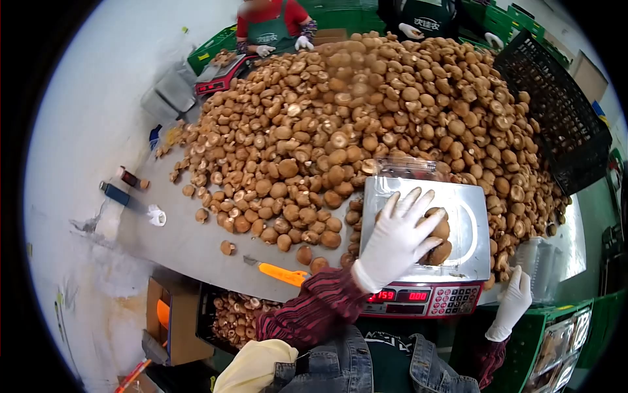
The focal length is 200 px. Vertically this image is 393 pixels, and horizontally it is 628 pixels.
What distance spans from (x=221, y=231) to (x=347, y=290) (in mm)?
469

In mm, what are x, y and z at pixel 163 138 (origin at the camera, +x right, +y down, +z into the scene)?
(-919, -375, 761)

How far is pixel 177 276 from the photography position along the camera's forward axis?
113.0 centimetres

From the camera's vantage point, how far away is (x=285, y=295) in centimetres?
46.6

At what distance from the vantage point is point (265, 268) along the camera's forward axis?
0.47 meters

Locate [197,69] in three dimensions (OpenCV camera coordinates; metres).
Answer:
(-1.107, -1.137, 1.080)

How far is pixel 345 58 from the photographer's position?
0.46 meters

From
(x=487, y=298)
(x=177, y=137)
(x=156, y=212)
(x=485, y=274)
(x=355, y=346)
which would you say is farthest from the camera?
(x=177, y=137)

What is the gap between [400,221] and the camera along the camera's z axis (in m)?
0.26

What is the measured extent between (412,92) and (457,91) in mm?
141

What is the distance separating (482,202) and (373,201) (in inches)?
10.83

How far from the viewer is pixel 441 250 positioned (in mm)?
315

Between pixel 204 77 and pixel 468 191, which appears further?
pixel 204 77

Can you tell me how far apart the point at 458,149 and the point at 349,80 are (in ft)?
1.22

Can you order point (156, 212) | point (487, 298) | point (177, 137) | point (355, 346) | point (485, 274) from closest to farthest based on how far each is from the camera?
point (355, 346) → point (485, 274) → point (487, 298) → point (156, 212) → point (177, 137)

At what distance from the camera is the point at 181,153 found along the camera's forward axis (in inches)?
29.76

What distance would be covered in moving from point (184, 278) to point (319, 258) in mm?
1352

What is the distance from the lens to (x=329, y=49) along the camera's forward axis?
492 mm

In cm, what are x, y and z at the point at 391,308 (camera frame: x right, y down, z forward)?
(13.0, 21.9, 38.2)

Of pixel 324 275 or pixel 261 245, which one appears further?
pixel 261 245

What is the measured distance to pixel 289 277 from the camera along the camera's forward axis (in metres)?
0.46

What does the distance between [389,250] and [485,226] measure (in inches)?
11.44
